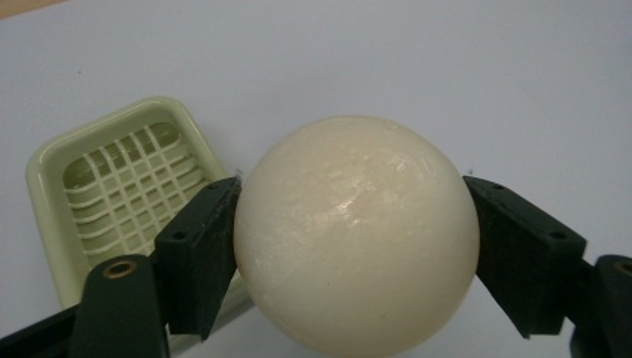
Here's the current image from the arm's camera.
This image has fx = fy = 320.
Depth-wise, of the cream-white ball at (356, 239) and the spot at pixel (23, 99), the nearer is the cream-white ball at (356, 239).
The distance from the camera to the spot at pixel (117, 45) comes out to 9.7 inches.
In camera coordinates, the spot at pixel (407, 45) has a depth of 9.9 inches.
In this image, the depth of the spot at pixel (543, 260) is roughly 2.6 inches.
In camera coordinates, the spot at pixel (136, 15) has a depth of 10.4 inches.
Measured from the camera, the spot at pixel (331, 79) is 9.2 inches away.
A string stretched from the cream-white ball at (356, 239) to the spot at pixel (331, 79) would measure 7.2 inches.
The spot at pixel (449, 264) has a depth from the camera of 2.9 inches.
